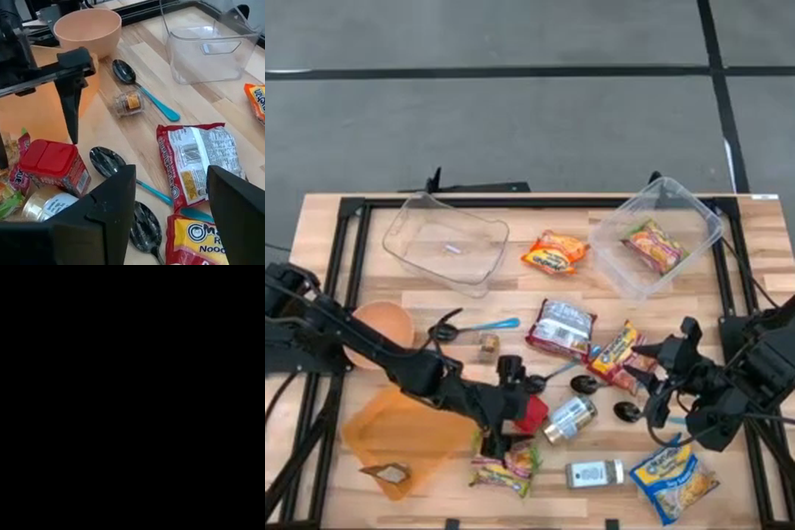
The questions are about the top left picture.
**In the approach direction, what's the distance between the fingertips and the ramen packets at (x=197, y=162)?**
8 in

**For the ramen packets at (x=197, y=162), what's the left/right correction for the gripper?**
right: 2 in

